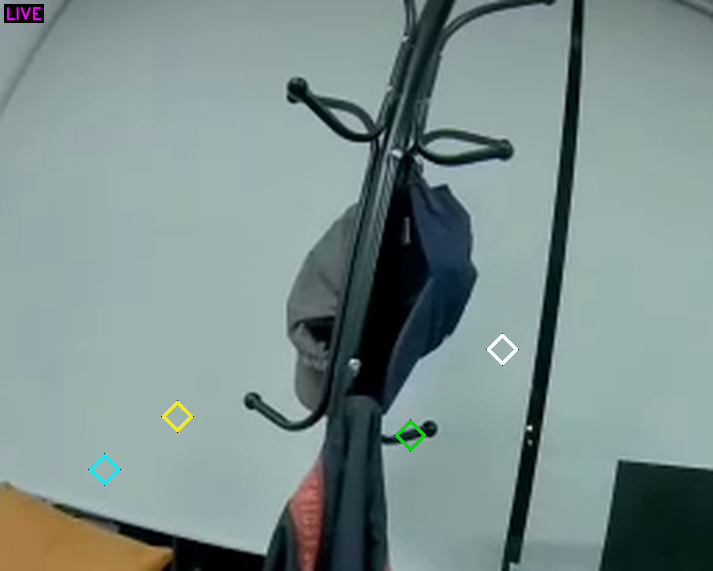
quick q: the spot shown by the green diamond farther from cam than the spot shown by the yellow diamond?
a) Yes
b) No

b) No

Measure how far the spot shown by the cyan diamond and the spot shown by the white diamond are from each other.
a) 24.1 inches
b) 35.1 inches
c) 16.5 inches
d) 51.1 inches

b) 35.1 inches

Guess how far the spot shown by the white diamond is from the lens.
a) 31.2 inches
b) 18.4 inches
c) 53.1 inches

a) 31.2 inches

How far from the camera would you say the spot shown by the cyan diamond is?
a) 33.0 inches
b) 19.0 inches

a) 33.0 inches

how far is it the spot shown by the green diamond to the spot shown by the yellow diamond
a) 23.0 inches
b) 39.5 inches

a) 23.0 inches

